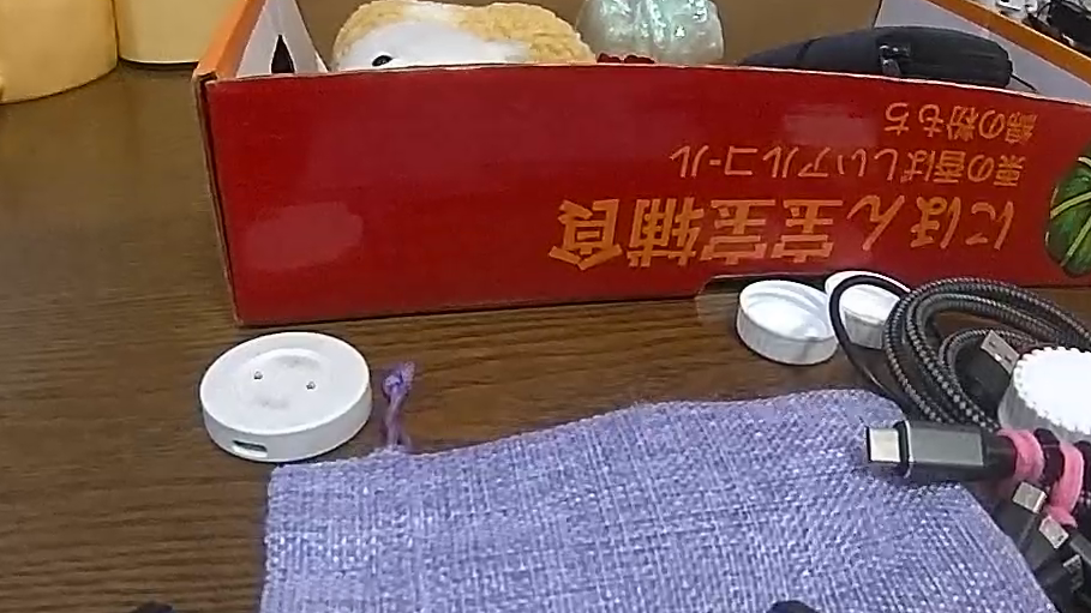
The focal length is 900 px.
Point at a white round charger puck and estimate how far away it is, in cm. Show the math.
Location: (285, 395)
Edge pixels: (199, 406), (371, 389)
Apparent size = √((371 - 199)² + (406 - 389)²) = 173 px
True size ≈ 4.0 cm
Depth = focal length × true size / apparent size = 900 × 4.0 / 173 = 20.8 cm
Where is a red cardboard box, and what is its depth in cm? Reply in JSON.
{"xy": [600, 197], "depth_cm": 22.9}
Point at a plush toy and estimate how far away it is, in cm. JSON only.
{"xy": [457, 35], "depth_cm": 28.0}
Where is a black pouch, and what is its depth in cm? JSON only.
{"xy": [889, 54], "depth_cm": 28.7}
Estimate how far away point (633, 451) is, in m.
0.183
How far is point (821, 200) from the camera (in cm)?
23.8
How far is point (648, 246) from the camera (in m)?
0.241
